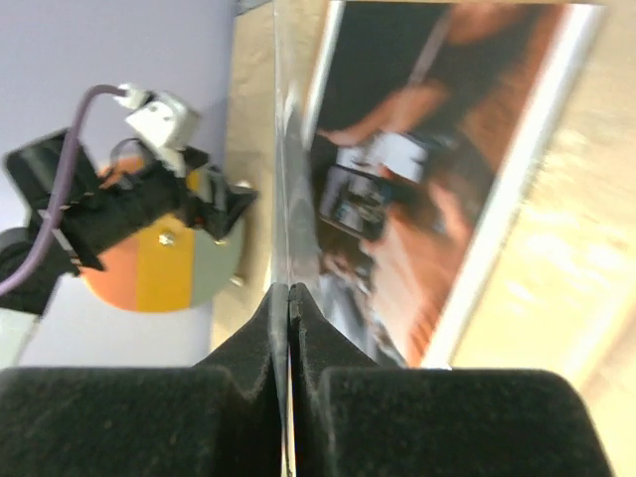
Q: Let me know the depth of point (161, 266). No need to be exact. Don't use digits.
A: Twenty-three inches.
Q: Estimate how far point (172, 44) lies from point (410, 164) in the physical scene. No need to be exact. Don't use digits.
A: Nineteen inches.
Q: How far does point (410, 164) lie from the point of view of this shot? No need to be exact. Don't use digits.
A: Seventeen inches.
Q: distance from camera to point (49, 222)? No need to be exact. Don't use digits.
A: Fourteen inches.
Q: What is the true 3D distance from point (186, 417) to point (161, 266)? No need to be exact. Don't use digits.
A: Twenty-four inches.
Q: Please tell me the depth of point (395, 199) as seen from the camera. No need to be exact. Don't use digits.
A: Seventeen inches.
Q: Please report the distance between the lens and point (172, 44). No need to be exact. Don't use digits.
A: Twenty-seven inches.
Q: what's the real distance point (552, 34) to point (49, 222)
No need to be exact. Don't use digits.
A: Seventeen inches.
